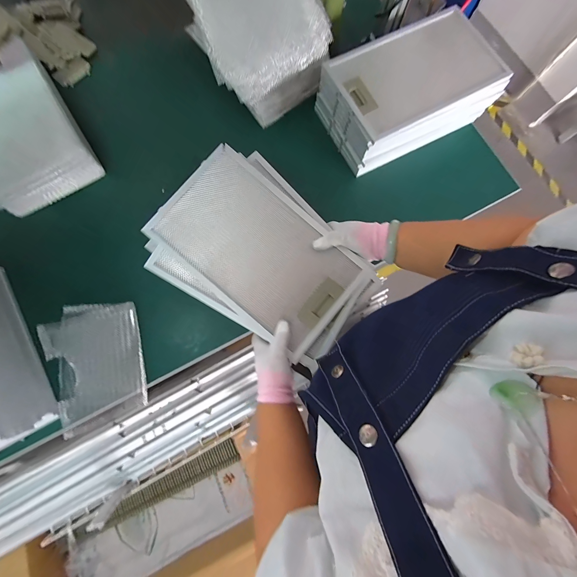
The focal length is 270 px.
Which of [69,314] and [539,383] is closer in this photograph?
[539,383]

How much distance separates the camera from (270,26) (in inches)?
19.58

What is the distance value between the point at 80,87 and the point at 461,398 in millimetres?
945

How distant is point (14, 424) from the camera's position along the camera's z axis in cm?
43.7

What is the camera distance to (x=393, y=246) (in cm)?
43.8

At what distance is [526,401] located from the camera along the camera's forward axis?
0.160 meters

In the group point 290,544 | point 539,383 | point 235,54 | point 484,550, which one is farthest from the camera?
point 235,54

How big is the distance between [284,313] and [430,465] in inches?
12.18

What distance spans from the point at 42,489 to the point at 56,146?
2.499ft

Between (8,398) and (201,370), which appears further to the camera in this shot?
(201,370)

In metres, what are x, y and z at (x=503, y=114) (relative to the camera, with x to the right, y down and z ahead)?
(1.193, -0.967, 1.504)

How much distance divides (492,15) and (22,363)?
225.6 cm

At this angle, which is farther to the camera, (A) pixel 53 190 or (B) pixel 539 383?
(A) pixel 53 190

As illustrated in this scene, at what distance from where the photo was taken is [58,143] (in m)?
0.555

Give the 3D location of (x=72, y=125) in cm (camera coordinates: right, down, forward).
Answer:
(-46.4, -35.0, 58.0)

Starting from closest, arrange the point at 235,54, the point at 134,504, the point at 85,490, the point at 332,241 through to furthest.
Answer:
1. the point at 332,241
2. the point at 235,54
3. the point at 85,490
4. the point at 134,504

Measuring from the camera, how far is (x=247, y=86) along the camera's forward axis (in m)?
0.526

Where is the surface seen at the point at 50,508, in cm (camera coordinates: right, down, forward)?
(-55.1, 51.1, 62.7)

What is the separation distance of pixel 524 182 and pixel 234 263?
5.953 feet

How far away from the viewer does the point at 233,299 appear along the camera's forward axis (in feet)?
1.469

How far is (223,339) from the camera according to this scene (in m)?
0.592

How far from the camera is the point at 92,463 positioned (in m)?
0.633

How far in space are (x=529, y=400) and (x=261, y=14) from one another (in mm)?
685
